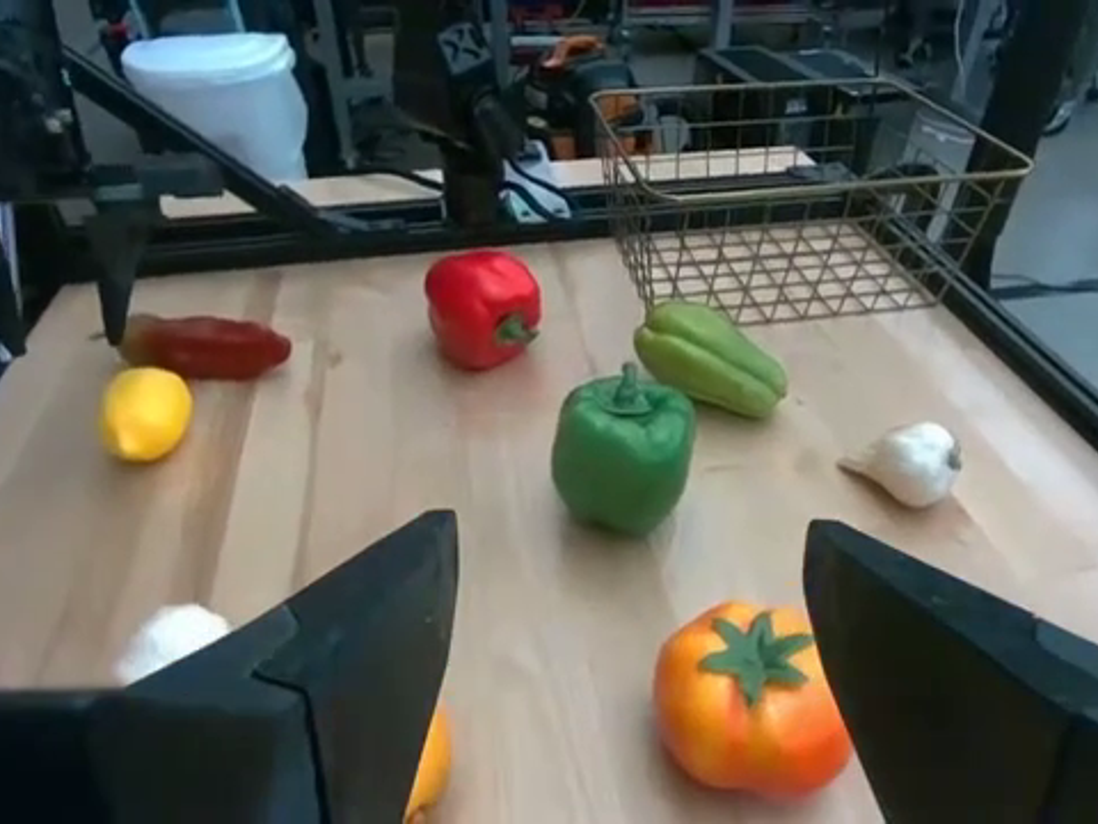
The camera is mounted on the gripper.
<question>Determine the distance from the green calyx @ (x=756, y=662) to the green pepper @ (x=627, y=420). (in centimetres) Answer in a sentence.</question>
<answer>Taking depth into account, the green calyx @ (x=756, y=662) and the green pepper @ (x=627, y=420) are 13.7 cm apart.</answer>
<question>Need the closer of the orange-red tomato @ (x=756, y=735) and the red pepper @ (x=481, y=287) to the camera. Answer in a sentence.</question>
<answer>Of the orange-red tomato @ (x=756, y=735) and the red pepper @ (x=481, y=287), the one in front from the camera's view is the orange-red tomato.</answer>
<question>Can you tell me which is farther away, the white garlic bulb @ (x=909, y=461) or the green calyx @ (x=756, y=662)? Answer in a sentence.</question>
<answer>In terms of distance to the camera, between the white garlic bulb @ (x=909, y=461) and the green calyx @ (x=756, y=662) the larger belongs to the white garlic bulb.</answer>
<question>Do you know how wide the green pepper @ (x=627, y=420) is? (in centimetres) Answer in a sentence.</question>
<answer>A gripper closing on the green pepper @ (x=627, y=420) needs an opening of about 7.0 cm.</answer>
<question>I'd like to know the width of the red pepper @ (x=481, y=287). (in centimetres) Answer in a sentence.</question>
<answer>The span of the red pepper @ (x=481, y=287) from edge to edge is 7.5 cm.</answer>
